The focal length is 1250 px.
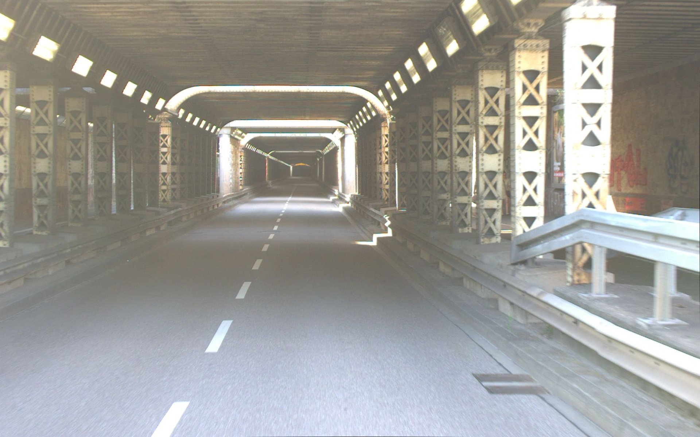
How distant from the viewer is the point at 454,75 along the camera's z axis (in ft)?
79.7

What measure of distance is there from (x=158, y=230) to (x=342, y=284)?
14.2m

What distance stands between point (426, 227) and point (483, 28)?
9.32 m

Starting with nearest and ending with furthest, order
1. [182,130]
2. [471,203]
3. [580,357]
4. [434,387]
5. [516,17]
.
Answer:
[434,387] → [580,357] → [516,17] → [471,203] → [182,130]

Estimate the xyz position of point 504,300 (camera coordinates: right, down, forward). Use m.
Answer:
(2.17, 1.20, 17.27)

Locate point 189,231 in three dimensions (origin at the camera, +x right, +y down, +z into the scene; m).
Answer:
(-4.93, 0.54, 38.85)

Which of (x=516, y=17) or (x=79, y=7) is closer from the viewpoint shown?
(x=516, y=17)

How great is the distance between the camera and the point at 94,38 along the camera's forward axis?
2474 centimetres

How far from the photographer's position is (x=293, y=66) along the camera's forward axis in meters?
33.1

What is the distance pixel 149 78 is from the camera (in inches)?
1306

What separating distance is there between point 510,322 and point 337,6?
803 cm

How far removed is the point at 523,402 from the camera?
383 inches

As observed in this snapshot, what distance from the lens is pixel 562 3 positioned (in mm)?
14420

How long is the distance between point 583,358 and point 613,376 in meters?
1.00

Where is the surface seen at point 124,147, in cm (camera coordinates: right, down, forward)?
(-540, -160, 3023)

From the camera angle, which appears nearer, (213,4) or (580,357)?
(580,357)

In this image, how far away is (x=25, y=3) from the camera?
19.0 metres

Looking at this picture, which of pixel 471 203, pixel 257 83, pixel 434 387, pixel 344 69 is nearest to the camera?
pixel 434 387

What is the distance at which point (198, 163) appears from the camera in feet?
165

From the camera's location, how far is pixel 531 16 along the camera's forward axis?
16303 millimetres

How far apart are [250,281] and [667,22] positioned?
889 cm

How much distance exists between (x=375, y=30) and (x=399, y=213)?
14064mm

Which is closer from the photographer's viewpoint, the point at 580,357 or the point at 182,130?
the point at 580,357
